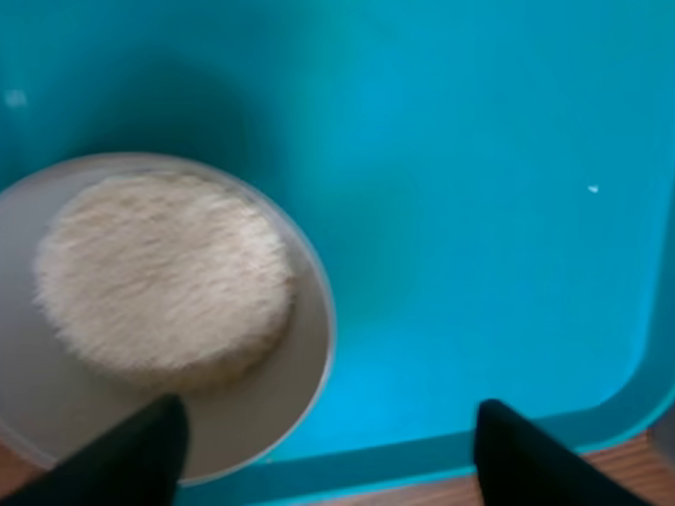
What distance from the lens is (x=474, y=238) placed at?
20.3 centimetres

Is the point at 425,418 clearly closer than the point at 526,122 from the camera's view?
No

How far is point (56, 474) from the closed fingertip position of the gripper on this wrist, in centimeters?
5.0

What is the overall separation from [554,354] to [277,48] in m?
0.193

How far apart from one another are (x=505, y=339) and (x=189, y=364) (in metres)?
0.147

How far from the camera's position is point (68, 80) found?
161 mm

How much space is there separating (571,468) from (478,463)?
3.1 centimetres

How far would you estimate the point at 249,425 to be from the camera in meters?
0.172

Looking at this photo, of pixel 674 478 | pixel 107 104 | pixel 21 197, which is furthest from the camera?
pixel 674 478

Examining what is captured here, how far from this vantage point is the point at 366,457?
0.230 metres

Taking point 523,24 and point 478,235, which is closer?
point 523,24

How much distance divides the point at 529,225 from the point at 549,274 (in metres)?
0.028

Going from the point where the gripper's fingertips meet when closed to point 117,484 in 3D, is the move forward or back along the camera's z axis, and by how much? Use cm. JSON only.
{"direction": "back", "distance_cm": 3.1}

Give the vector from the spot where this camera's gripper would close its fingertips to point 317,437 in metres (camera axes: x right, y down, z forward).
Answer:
(-0.008, 0.058, 0.130)

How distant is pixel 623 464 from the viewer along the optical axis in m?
0.268

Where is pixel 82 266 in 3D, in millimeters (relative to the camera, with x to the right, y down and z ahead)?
(-93, 5, 164)

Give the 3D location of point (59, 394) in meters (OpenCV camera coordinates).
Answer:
(-0.102, 0.052, 0.165)

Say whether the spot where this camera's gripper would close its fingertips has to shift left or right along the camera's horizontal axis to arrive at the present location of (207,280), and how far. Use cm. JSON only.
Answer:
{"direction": "left", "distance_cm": 4.8}

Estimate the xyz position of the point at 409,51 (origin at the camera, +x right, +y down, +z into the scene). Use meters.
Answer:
(0.028, -0.077, 0.175)

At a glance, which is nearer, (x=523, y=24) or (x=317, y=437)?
(x=523, y=24)

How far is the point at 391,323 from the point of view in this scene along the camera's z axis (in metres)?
0.211

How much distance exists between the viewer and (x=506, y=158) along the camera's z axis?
0.637 feet

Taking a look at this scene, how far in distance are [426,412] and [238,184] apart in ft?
0.485

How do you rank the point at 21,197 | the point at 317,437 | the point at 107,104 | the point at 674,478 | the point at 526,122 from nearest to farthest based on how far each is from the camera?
1. the point at 21,197
2. the point at 107,104
3. the point at 526,122
4. the point at 317,437
5. the point at 674,478

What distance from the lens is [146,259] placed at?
0.557 feet

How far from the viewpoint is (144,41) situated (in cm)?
16.1

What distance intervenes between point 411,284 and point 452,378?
57 mm
